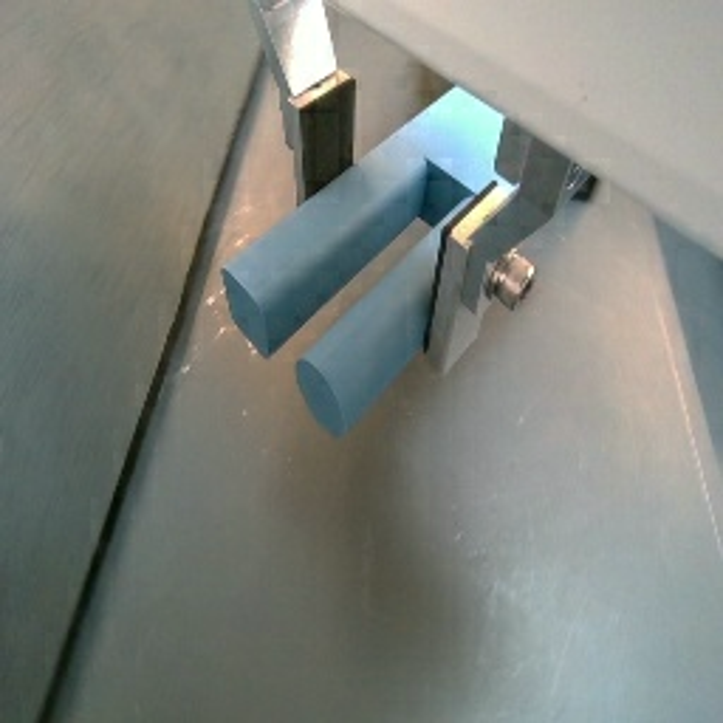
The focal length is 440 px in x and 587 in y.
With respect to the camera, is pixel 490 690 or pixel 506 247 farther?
pixel 490 690

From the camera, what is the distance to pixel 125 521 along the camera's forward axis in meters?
0.188

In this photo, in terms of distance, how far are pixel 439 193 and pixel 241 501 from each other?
125 mm

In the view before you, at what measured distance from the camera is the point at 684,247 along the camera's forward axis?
24.7 cm

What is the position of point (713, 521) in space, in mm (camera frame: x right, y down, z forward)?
(150, 49, 182)

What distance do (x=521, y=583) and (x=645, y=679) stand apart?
47mm

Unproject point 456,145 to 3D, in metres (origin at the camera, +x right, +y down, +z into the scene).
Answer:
(0.040, -0.064, 0.172)

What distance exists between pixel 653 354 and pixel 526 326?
0.203ft

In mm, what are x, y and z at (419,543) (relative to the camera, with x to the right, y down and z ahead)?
(27, 55, 181)

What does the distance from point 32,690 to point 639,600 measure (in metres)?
0.223

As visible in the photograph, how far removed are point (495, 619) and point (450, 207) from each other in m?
0.119

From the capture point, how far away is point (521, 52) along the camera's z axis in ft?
0.210

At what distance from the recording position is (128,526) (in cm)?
18.7

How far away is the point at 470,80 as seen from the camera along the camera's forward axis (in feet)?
0.237

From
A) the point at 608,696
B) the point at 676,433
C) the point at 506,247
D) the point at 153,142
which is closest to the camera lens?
the point at 506,247

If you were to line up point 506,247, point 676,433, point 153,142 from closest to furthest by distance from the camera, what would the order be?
1. point 506,247
2. point 676,433
3. point 153,142

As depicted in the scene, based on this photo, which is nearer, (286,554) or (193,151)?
(286,554)

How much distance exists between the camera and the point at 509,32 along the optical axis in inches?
2.53

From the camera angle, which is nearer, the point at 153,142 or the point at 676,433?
the point at 676,433

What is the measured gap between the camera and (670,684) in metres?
0.158

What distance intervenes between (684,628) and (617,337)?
0.103 metres

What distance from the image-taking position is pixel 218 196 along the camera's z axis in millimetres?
273

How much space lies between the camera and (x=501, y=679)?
160mm
